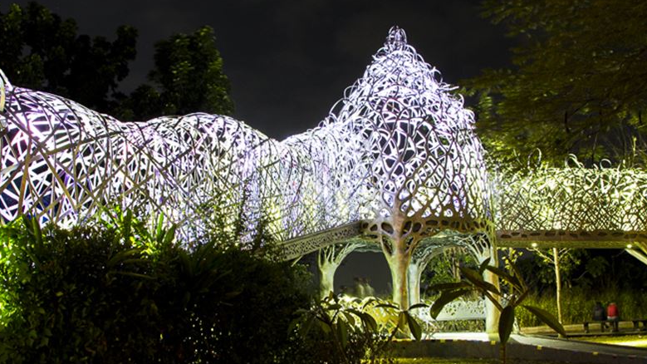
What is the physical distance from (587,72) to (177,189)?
4.84 meters

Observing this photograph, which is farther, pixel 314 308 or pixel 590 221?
pixel 590 221

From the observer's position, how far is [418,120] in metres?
15.8

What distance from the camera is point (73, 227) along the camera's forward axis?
229 inches

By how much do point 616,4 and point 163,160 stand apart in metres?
5.65

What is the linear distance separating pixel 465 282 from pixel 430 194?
41.9ft

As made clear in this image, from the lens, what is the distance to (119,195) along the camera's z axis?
7.56 metres

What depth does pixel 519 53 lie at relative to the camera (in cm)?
732

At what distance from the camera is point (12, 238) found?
5581 mm

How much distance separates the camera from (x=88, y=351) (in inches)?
205

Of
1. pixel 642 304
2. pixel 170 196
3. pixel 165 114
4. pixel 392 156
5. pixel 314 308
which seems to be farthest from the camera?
pixel 642 304

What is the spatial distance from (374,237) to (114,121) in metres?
9.71

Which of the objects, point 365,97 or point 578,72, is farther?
point 365,97

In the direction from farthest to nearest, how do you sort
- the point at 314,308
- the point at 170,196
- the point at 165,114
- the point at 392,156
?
the point at 165,114
the point at 392,156
the point at 170,196
the point at 314,308

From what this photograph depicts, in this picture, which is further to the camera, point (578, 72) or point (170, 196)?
point (170, 196)

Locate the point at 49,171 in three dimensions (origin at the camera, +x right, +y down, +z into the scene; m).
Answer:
(-2.68, -0.10, 6.96)

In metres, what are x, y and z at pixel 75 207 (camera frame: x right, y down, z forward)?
(-2.38, 0.24, 6.85)

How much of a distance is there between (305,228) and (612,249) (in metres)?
17.8

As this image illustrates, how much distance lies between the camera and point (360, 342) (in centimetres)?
730

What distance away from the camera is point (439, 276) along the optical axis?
1009 inches

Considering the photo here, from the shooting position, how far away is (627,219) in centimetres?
1807

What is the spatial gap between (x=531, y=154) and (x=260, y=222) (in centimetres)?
313

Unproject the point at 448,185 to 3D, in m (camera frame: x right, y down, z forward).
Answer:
(2.77, 0.09, 15.99)
